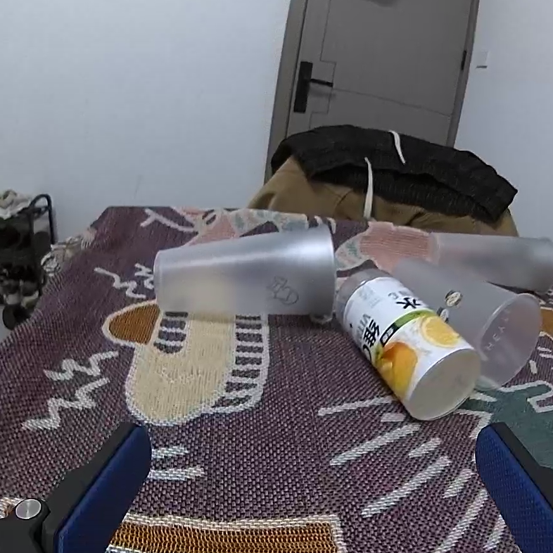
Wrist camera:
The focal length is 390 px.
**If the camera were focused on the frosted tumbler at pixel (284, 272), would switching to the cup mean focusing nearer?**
no

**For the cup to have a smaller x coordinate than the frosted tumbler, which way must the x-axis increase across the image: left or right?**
left

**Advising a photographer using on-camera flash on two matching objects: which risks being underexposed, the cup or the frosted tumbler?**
the cup

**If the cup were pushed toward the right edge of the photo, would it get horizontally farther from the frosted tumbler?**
yes

